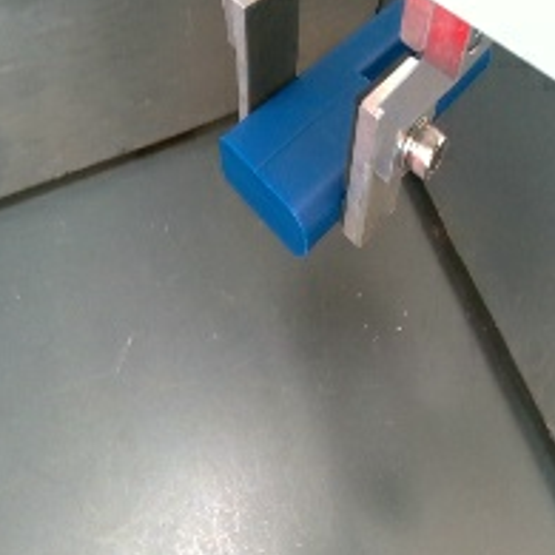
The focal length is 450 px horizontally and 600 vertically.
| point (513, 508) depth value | 19.7 centimeters |
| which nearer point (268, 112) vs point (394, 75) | point (394, 75) |
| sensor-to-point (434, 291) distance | 23.6 centimeters |
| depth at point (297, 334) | 23.0 centimeters |
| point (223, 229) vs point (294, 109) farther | point (223, 229) |
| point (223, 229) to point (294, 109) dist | 11.4 centimeters |
